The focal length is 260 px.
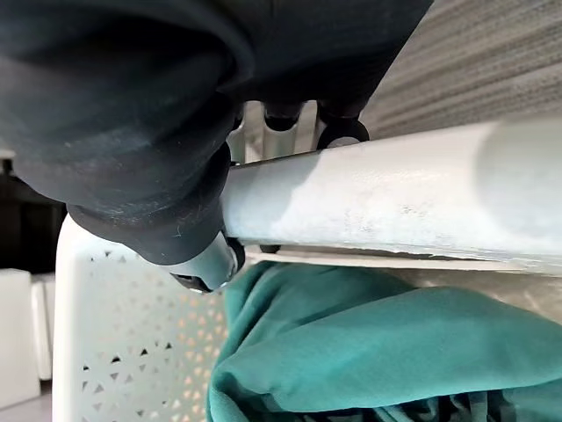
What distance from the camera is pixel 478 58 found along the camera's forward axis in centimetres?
48.1

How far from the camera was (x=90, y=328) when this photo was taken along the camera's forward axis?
14.8 cm

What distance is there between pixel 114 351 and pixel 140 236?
135 millimetres

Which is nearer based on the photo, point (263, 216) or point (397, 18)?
point (397, 18)

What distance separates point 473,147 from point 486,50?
60.7 cm

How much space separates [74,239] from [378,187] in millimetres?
154

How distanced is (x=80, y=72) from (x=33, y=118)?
0.034ft

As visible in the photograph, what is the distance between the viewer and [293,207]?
84 mm

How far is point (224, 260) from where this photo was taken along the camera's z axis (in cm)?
9.6

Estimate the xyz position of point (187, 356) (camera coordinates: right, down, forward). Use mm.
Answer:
(-62, 97, 191)

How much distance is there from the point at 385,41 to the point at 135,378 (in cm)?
21.2

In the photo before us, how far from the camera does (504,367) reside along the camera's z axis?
3.77 inches

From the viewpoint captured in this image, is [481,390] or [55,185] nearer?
[55,185]

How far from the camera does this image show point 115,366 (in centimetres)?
16.0

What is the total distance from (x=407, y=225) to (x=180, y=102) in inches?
2.41

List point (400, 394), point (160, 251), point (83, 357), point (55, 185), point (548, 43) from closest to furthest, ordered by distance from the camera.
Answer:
point (55, 185), point (160, 251), point (400, 394), point (83, 357), point (548, 43)

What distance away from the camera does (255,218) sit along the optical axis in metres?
0.092

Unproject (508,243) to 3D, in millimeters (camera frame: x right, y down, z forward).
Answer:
(54, 5, 61)

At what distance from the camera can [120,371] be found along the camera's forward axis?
0.162m

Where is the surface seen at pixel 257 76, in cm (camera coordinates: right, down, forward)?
(-0.4, -3.7, 6.7)

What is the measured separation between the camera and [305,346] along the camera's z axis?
116 mm

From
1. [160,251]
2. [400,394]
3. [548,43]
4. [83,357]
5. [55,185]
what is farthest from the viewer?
[548,43]
